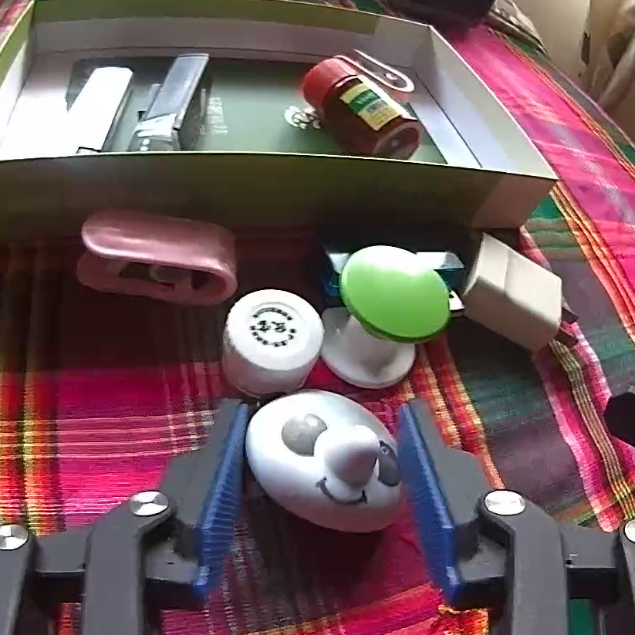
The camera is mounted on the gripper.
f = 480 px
Determine whether the open green box located at [244, 198] or the green-topped white knob located at [388, 310] is closer to the camera.
green-topped white knob
Hey, how wide's the pink clip located at [160, 255], in inches? A rough figure will do. Just the number.
1
So how far is the white plug adapter located at [515, 298] from the small white jar located at [271, 339], in inches? A rough figure will do. Just the number.
4
Between the stapler located at [168, 105] and the open green box located at [244, 198], what's the distance, in inches? A rough figure will do. Just the number.
2
depth from camera for the white plug adapter located at [515, 298]
In inches, please. A rough figure will do. Just the number.
6
